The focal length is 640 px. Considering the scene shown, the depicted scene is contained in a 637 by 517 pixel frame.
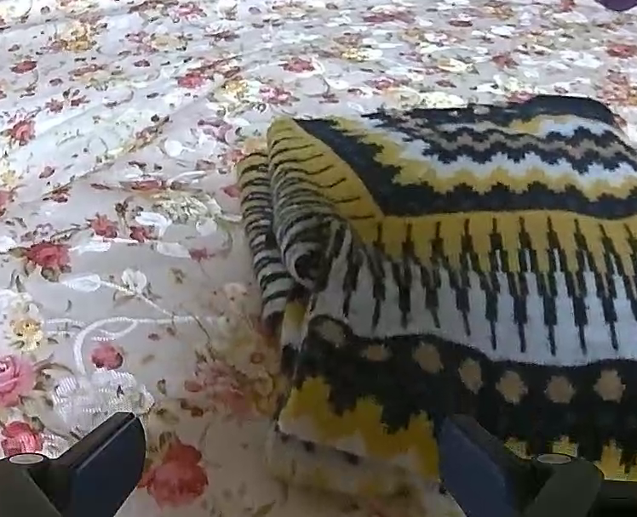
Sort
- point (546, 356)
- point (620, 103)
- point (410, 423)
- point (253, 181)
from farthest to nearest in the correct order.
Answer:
point (620, 103) > point (253, 181) > point (546, 356) > point (410, 423)

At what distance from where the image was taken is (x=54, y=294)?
9.44 inches

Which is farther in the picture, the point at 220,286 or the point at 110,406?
the point at 220,286

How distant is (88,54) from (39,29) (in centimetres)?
8.7

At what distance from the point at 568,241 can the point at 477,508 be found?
0.16 metres

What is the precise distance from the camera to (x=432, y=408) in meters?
0.18

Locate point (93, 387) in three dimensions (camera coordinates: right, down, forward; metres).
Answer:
(-0.078, 0.045, 0.209)

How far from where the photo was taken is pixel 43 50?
50.8 centimetres

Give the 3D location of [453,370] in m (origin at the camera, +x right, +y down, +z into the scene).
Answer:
(0.041, 0.034, 0.189)

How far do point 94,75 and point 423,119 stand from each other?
276 millimetres

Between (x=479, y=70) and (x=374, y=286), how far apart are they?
32.8cm

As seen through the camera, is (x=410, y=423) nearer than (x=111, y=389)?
Yes

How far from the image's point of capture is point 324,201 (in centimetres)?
25.4

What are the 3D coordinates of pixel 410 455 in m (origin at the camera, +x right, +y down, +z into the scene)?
(0.026, 0.054, 0.167)

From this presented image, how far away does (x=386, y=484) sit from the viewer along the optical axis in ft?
0.60

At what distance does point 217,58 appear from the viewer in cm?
48.3

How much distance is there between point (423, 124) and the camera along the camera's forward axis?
0.32 metres

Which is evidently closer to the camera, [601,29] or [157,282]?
[157,282]

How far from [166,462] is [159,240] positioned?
0.394ft

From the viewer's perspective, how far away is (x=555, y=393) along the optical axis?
0.628 ft

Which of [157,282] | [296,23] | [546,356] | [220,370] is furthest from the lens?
[296,23]

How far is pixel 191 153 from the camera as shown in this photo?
35.8 cm

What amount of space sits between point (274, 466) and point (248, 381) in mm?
43
